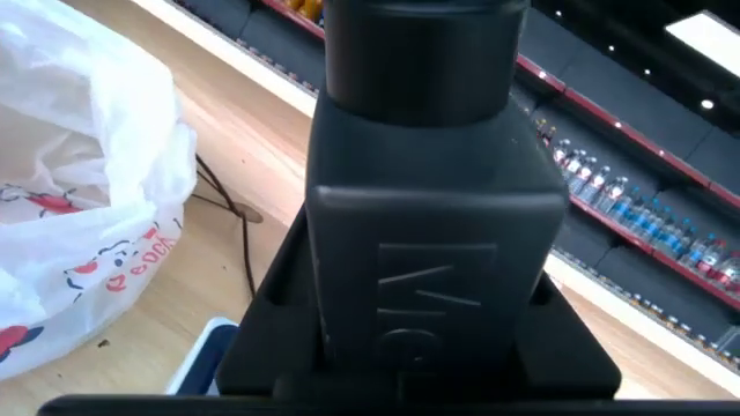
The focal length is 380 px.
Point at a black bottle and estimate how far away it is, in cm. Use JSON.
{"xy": [437, 192], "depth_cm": 5.0}
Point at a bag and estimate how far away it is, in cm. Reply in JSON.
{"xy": [98, 140], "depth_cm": 34.8}
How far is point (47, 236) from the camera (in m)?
0.190
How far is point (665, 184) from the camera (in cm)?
169.1
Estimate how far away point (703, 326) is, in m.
1.718
